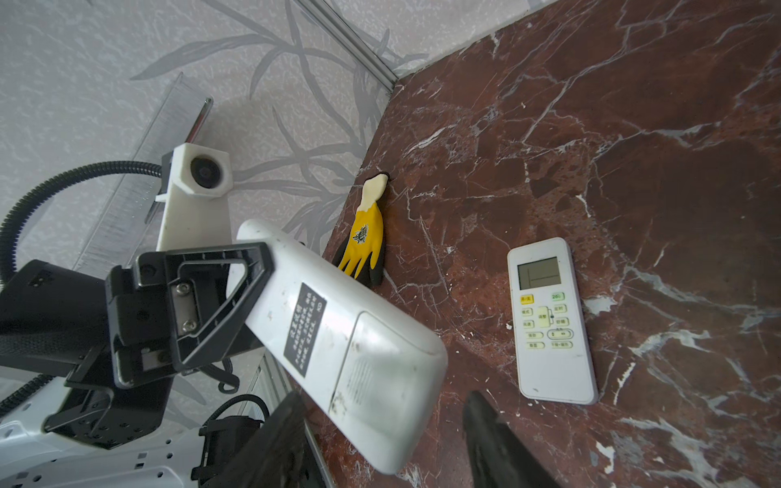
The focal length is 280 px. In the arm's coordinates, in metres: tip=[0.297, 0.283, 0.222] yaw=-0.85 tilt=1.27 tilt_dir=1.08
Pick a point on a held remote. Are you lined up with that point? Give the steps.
Held remote: pixel (338, 330)
Where the gripper would land if it went straight down: (387, 405)
Gap right in the picture ≈ -0.012 m
Gap up in the picture ≈ 0.025 m
Picture right, in the arm's axes = (cos(yaw), sin(yaw)) = (cos(-0.85), sin(-0.85)) = (0.660, -0.751)
Picture up, in the arm's axes = (-sin(yaw), cos(yaw)) = (0.751, 0.660)
Move = gap right × picture right + gap up × picture up = -0.012 × (0.660, -0.751) + 0.025 × (0.751, 0.660) = (0.011, 0.026) m
New position = tip + move = (0.297, 0.283) + (0.011, 0.026) = (0.308, 0.309) m
Distance to move = √(0.011² + 0.026²) = 0.028 m
Lined up (within 0.02 m)? 0.028 ≥ 0.02, so no
